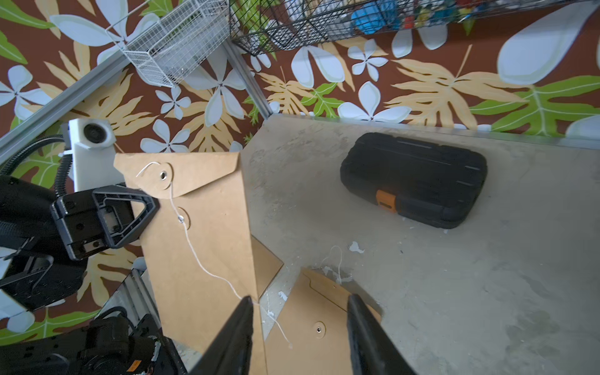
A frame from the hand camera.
> Is the gripper opening of 6 cm too narrow to fit around the black tool case at (419, 178)?
a: Yes
b: No
a
> What displacement of the black tool case at (419, 178), in camera-frame left/right, up/down and forward/back, would make it coincide with the orange latch at (386, 199)?
a: 5.3 cm left, 3.7 cm up, 2.1 cm forward
b: 5.3 cm left, 3.7 cm down, 2.1 cm forward
c: 5.3 cm right, 3.7 cm down, 2.1 cm forward
d: 5.3 cm right, 3.7 cm up, 2.1 cm forward
b
